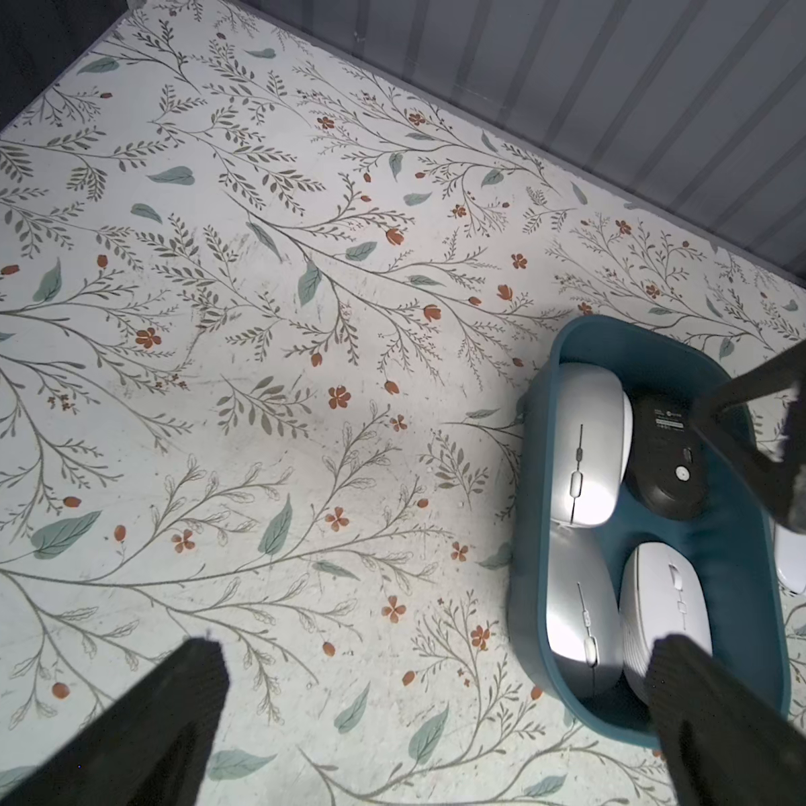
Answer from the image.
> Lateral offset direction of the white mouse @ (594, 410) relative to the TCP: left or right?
Should be right.
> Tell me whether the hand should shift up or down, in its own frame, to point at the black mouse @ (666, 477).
Go down.
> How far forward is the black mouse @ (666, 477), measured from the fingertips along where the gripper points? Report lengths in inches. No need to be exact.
Something like 8 in.
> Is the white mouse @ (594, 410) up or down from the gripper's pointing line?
The gripper should go down.
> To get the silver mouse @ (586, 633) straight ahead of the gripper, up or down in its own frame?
It's down.
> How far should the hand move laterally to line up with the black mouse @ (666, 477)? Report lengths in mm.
174 mm right, more or less.
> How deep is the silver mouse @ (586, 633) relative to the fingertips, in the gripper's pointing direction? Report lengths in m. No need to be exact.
0.13 m ahead.
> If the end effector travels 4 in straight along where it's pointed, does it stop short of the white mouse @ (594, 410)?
Yes
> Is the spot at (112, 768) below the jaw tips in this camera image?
Yes.
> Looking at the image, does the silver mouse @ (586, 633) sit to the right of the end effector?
Yes
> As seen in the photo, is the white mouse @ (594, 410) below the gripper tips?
No.
